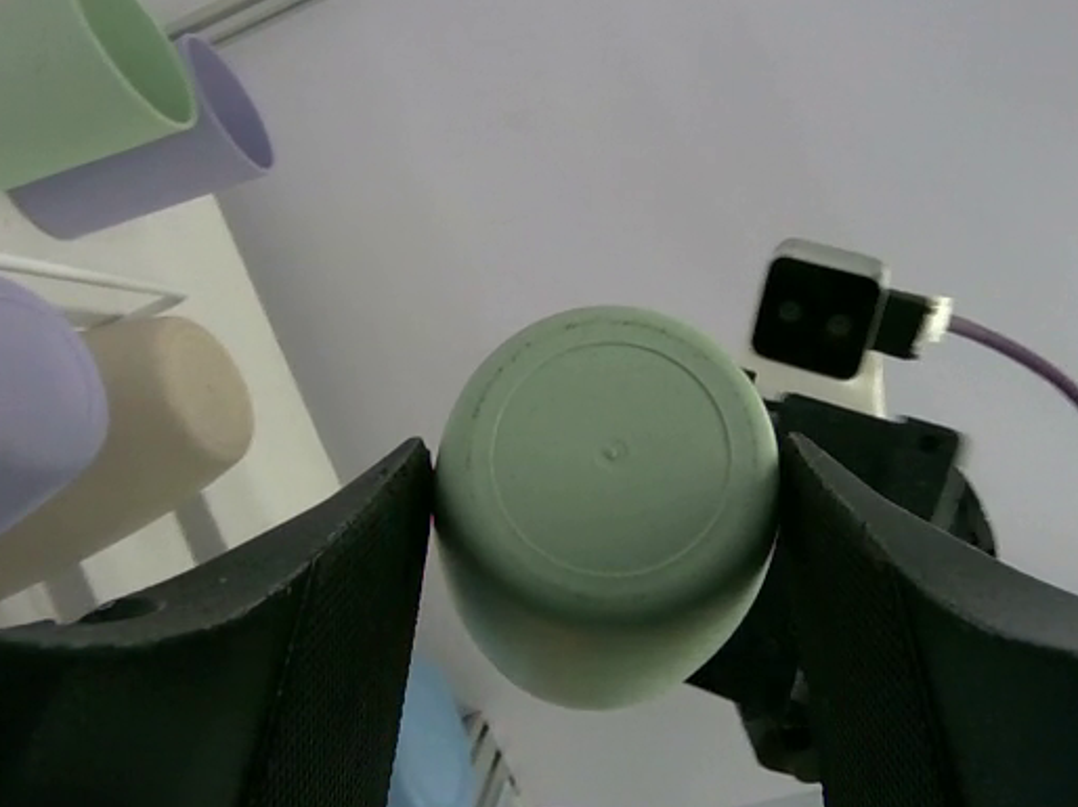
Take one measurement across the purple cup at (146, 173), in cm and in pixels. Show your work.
Actual size ≈ 13.2 cm
Edges: (78, 236), (242, 88)
Size in the image = sqrt((242 - 78)^2 + (236 - 88)^2) = 221 px
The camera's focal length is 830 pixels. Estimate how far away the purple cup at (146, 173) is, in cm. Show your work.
Distance = focal length * actual size / size in the image = 830 * 13.2 / 221 = 49.6 cm
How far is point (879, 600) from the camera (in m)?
0.090
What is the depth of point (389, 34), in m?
0.809
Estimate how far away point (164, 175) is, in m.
0.462
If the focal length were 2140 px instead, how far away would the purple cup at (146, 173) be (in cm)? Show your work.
Distance = focal length * actual size / size in the image = 2140 * 13.2 / 221 = 127.8 cm
